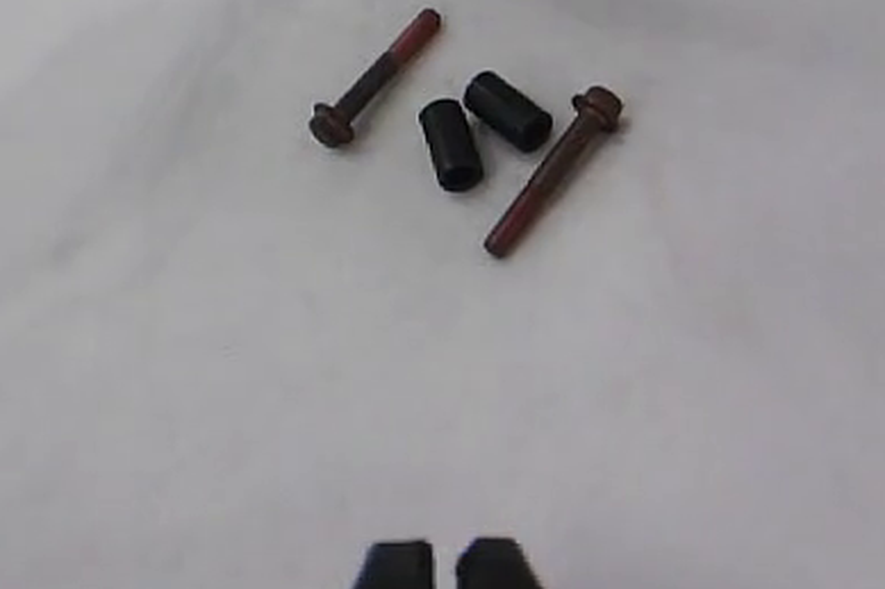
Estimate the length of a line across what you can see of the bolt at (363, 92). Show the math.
Actual size ≈ 7.6 cm
Opposite edges: (318, 138), (441, 16)
Size in pixels = √((441 − 318)² + (138 − 16)²) = 173 px
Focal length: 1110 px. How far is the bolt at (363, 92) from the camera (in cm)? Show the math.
Depth = focal length × actual size / size in pixels = 1110 × 7.6 / 173 = 48.8 cm
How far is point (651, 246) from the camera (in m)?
0.399
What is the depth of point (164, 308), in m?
0.453
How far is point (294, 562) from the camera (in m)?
0.384
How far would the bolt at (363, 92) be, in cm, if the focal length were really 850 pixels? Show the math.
Depth = focal length × actual size / size in pixels = 850 × 7.6 / 173 = 37.3 cm
